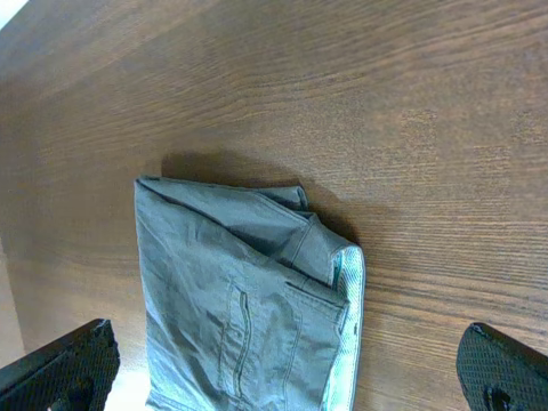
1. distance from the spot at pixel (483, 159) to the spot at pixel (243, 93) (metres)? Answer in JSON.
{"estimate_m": 0.205}
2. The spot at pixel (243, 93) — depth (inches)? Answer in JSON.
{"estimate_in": 13.1}
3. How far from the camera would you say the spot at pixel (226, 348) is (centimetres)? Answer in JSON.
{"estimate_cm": 36.6}
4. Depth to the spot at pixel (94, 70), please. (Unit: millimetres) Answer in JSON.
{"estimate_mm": 488}
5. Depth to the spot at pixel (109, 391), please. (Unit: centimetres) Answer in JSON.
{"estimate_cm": 9.3}
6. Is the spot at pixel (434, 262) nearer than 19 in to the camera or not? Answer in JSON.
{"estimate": true}
